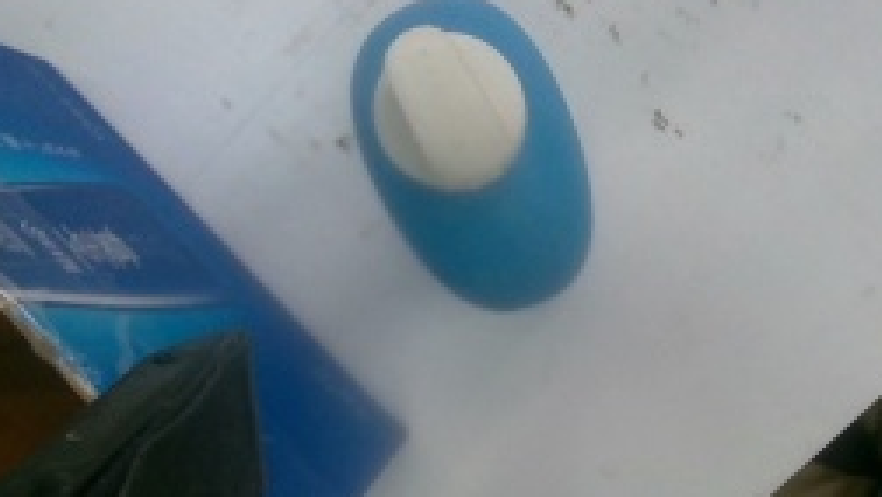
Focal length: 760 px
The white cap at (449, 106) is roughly 3.1 cm across.
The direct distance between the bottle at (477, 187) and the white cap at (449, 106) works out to 2.0 cm.
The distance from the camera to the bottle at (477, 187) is 16.8 cm.
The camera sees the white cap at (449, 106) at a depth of 15.6 cm.
